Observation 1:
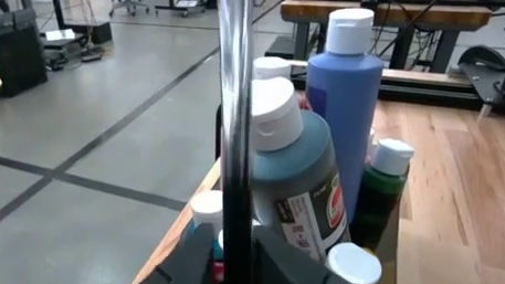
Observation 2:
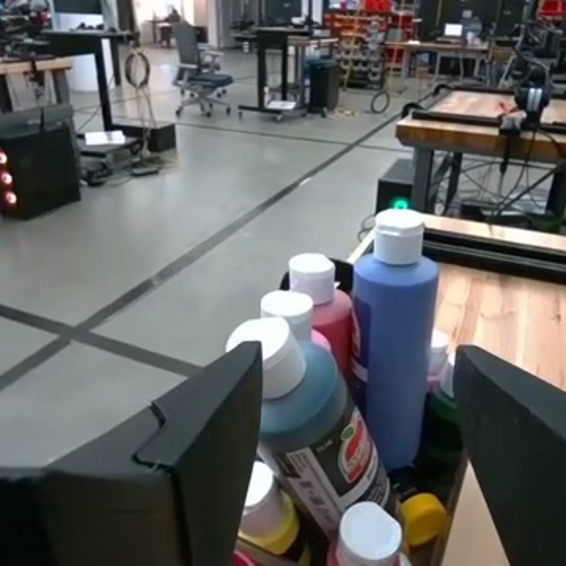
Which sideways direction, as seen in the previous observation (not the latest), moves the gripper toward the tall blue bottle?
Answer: Right.
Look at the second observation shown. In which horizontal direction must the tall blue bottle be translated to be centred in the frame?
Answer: Left.
